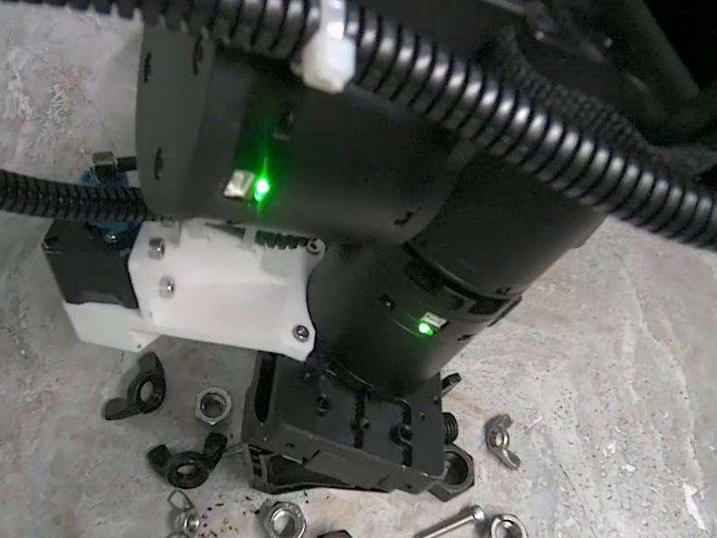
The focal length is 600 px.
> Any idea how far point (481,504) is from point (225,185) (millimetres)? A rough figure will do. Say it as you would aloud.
two hundred forty millimetres
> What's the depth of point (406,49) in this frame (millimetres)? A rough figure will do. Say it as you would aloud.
ninety-eight millimetres
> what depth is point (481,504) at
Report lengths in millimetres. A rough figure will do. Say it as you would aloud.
three hundred three millimetres
